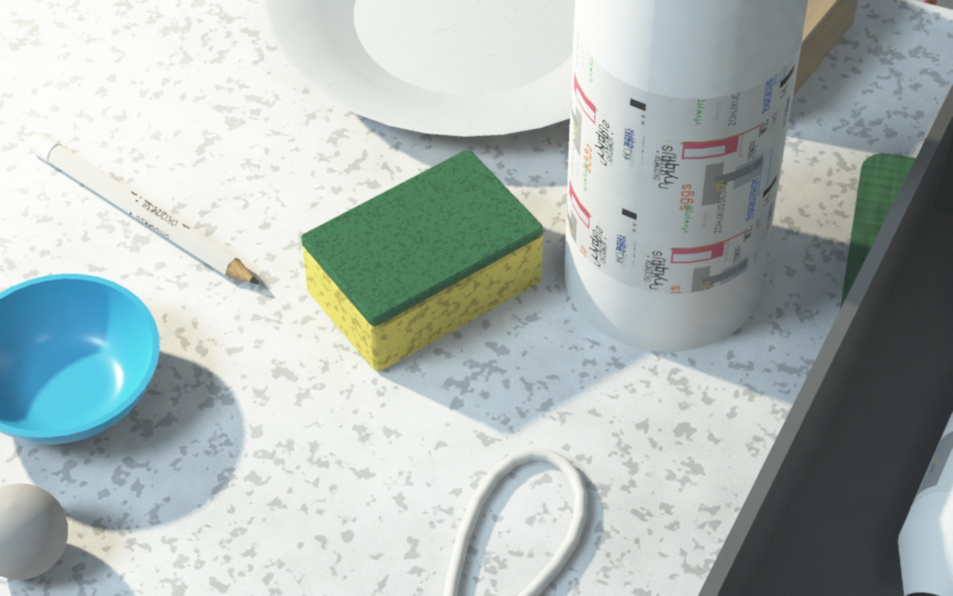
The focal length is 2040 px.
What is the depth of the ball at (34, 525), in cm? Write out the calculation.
Actual size ≈ 3.5 cm
Edges: (34, 486), (34, 577)
Apparent size = 577 - 486 = 91 px
Distance from the camera = focal length × actual size / apparent size = 2040 × 3.5 / 91 = 78.5 cm
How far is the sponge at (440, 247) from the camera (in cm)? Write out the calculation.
Actual size ≈ 9.7 cm
Edges: (324, 311), (521, 203)
Apparent size = √((521 - 324)² + (311 - 203)²) = 225 px
Distance from the camera = focal length × actual size / apparent size = 2040 × 9.7 / 225 = 87.9 cm
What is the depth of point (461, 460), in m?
0.845
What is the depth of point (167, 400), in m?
0.865
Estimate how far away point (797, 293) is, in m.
0.900
